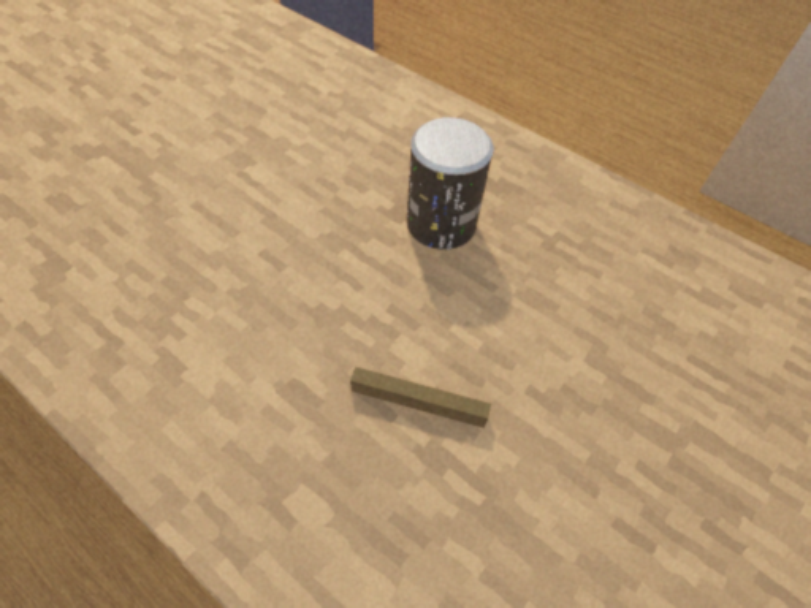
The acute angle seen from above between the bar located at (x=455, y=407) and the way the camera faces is 78 degrees.
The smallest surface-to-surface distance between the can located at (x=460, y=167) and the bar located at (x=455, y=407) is 157 millimeters.
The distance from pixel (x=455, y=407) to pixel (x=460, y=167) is 203 millimeters.
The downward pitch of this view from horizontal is 56 degrees.
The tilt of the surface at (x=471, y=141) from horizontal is 0 degrees.
